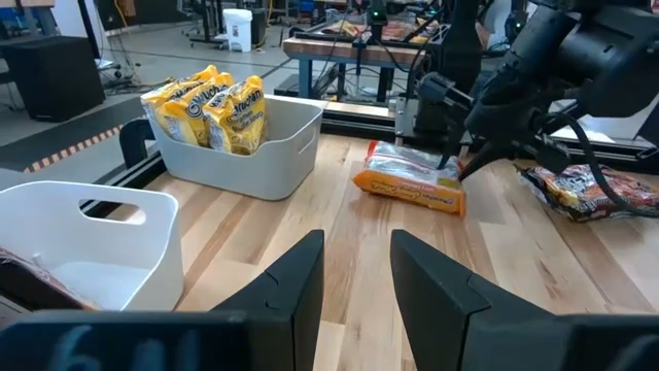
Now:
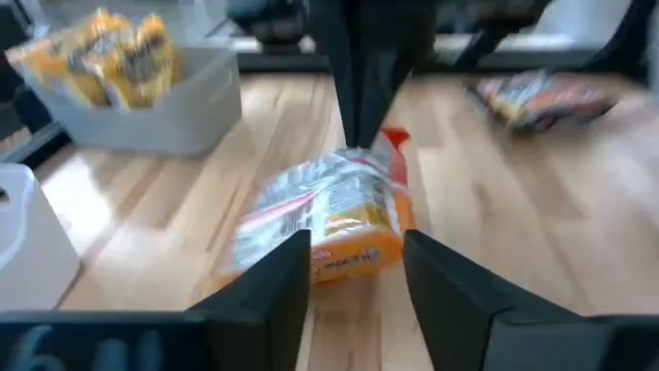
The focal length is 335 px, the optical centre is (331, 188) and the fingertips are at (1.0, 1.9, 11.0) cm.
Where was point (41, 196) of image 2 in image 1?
[177, 222]
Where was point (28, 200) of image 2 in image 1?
[172, 225]
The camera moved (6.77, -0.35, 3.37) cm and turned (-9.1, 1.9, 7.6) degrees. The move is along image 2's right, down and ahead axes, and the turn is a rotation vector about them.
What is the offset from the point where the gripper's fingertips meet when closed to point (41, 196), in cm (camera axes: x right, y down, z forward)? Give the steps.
In image 1: (177, 222)
Lens distortion: small
Without the rotation = (177, 222) rotated by (9.1, -1.9, -7.6) degrees = (167, 190)
Parallax in x = 167 − 41 = 126 px
Pixels from centre = 167 − 331 = -164 px
Depth = (focal length × move right − pixels from centre × move ahead) / parallax = (335 × 6.77 − (-164) × 3.37) / 126 = (2267.95 − (-552.68)) / 126 = 2820.63 / 126 = 22.4 cm
Right of the camera ≈ -19.7 cm
Down from the camera ≈ 0.5 cm
From the fingertips = (right, down, depth) − fingertips = (-19.7, 0.5, 22.4) − (1.0, 1.9, 11.0) = (-20.7, -1.4, 11.4) cm
Is that point where the fingertips would close? no
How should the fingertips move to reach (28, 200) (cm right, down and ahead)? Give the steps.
In image 1: (172, 225)
Lens distortion: small
Without the rotation = (172, 225) rotated by (9.1, -1.9, -7.6) degrees = (163, 194)
Parallax in x = 163 − 28 = 135 px
Pixels from centre = 163 − 331 = -168 px
Depth = (focal length × move right − pixels from centre × move ahead) / parallax = (335 × 6.77 − (-168) × 3.37) / 135 = (2267.95 − (-566.16)) / 135 = 2834.11 / 135 = 21.0 cm
Right of the camera ≈ -19.3 cm
Down from the camera ≈ 0.8 cm
From the fingertips = (right, down, depth) − fingertips = (-19.3, 0.8, 21.0) − (1.0, 1.9, 11.0) = (-20.3, -1.1, 10.0) cm
Is that point where the fingertips would close? no
